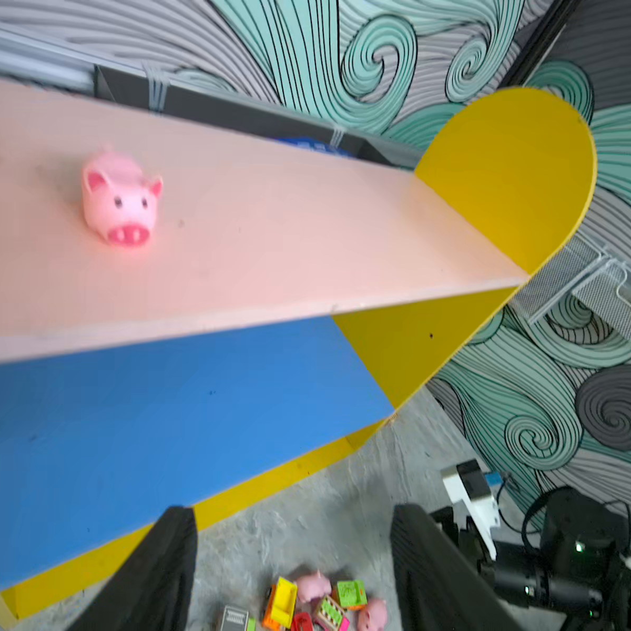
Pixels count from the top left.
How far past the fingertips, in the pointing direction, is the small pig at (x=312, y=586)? 20 centimetres.
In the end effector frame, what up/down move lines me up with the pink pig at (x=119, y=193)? 7 centimetres up.
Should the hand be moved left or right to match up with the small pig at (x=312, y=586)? Right.
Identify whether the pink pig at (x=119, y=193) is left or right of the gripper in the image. Left.
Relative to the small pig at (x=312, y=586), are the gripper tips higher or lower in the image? Higher.
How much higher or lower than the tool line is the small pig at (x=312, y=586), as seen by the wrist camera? 40 centimetres down.
